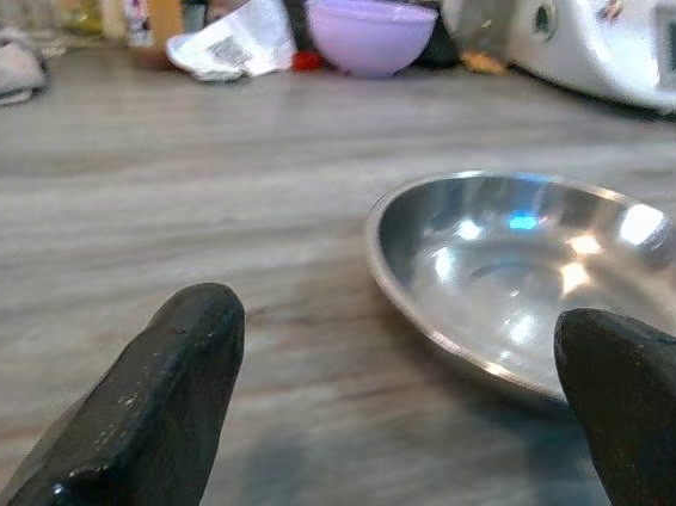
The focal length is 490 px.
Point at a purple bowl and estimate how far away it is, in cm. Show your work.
Location: (370, 38)
Edges: (313, 38), (429, 38)
Size in the image = 429 - 313 = 116 px
True size ≈ 12.1 cm
Depth = focal length × true size / size in the image = 490 × 12.1 / 116 = 51.1 cm
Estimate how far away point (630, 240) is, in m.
0.228
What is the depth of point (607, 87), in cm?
48.4
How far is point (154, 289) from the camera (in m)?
0.191
